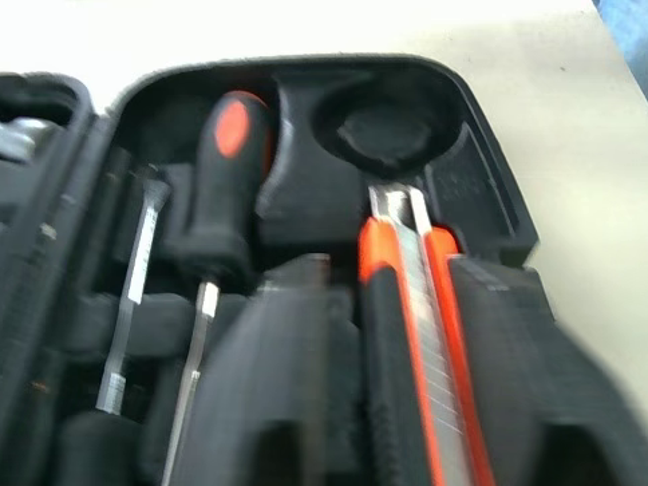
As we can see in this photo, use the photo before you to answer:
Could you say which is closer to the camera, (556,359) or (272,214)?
(556,359)

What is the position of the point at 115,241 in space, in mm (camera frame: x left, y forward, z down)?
(68, 176, 0)

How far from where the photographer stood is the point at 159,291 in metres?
0.17

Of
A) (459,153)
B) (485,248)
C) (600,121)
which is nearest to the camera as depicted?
(485,248)

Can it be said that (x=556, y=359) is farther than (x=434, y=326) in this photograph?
No

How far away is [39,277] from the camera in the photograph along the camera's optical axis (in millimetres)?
155

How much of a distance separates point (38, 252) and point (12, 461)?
61 mm

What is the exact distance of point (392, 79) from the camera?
0.689 ft

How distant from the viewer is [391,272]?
115 millimetres

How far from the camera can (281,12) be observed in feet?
1.00

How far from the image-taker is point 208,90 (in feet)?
0.71

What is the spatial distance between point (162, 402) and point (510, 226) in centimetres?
11.0

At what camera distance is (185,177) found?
0.19 meters

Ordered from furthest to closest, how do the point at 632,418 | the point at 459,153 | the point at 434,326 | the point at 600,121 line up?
the point at 600,121 → the point at 459,153 → the point at 434,326 → the point at 632,418

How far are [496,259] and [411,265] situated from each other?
0.04m

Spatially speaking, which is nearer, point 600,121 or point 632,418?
point 632,418

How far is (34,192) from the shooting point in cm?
17.9

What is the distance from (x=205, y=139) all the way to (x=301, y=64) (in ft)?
0.17

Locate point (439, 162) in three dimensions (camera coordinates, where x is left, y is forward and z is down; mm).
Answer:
(-41, 184, -28)

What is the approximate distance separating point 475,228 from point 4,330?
0.14m

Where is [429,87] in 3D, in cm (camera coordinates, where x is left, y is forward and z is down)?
(-4.1, 20.4, -6.1)

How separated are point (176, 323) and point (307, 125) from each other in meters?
0.09

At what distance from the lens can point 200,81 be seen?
21.5 cm
